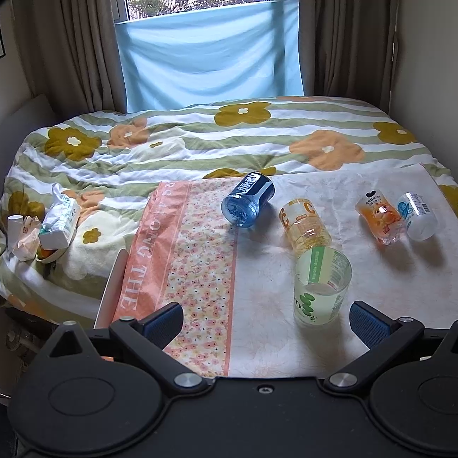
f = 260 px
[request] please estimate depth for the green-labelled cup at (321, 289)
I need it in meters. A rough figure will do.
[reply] 0.27 meters
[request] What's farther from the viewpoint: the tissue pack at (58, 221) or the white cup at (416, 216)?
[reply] the tissue pack
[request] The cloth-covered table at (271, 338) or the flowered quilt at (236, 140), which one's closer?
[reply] the cloth-covered table
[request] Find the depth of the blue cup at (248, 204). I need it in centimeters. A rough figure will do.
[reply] 42 centimeters
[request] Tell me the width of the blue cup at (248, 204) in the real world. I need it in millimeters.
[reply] 58 millimeters
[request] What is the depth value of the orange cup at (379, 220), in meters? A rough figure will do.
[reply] 0.39 meters
